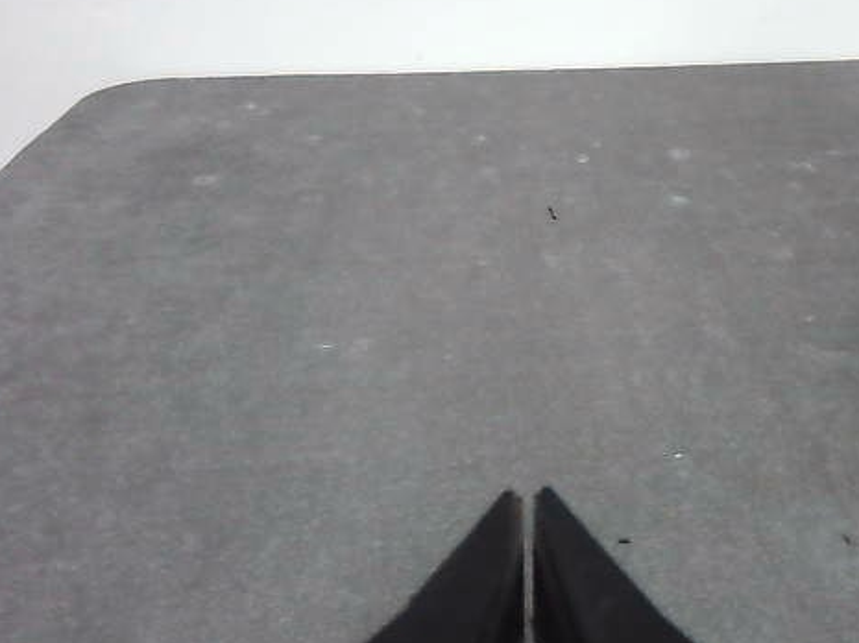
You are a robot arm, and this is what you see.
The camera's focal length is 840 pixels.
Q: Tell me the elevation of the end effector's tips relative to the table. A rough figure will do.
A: The drop is 118 mm.
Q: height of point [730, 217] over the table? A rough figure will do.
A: Its height is 0 mm.
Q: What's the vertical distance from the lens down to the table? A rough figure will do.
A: It's 209 mm up.
